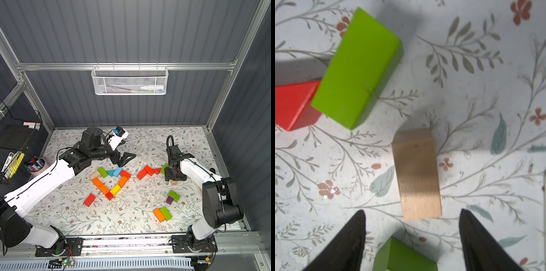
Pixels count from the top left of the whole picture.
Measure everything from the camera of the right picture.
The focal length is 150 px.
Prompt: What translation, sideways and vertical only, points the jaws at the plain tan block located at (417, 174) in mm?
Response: right: 1 mm, up: 15 mm

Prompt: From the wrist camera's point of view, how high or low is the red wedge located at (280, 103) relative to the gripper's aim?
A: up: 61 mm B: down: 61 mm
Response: A

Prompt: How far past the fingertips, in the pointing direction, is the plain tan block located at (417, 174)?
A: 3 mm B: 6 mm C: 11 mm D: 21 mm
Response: D

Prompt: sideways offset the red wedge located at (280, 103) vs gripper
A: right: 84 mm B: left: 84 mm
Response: B

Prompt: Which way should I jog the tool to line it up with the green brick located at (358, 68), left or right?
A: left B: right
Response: A

